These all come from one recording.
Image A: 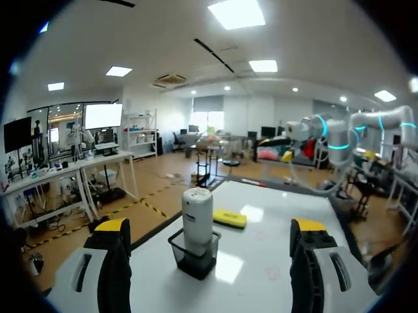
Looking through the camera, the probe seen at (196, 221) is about 0.20 metres away.
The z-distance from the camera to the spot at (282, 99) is 4.11 metres.
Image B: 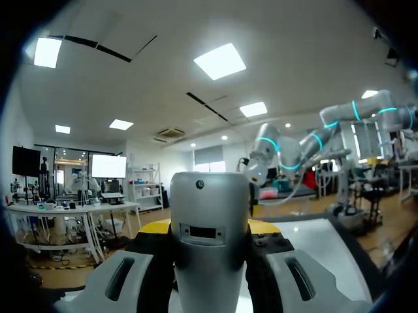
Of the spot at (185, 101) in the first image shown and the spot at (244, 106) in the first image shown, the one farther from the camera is the spot at (185, 101) in the first image shown.
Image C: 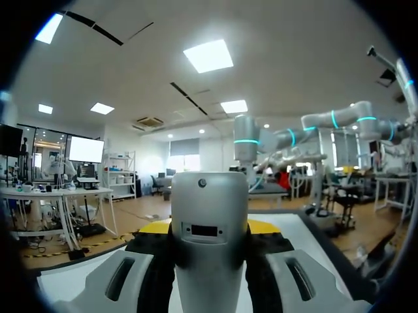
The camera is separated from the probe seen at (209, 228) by 0.07 metres.
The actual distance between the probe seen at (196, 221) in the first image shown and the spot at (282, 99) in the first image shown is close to 5.18 metres.
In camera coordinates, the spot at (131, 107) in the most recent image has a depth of 2.94 metres.
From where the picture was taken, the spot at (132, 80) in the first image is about 3.17 metres away.
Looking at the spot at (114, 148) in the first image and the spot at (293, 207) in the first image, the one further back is the spot at (114, 148) in the first image.
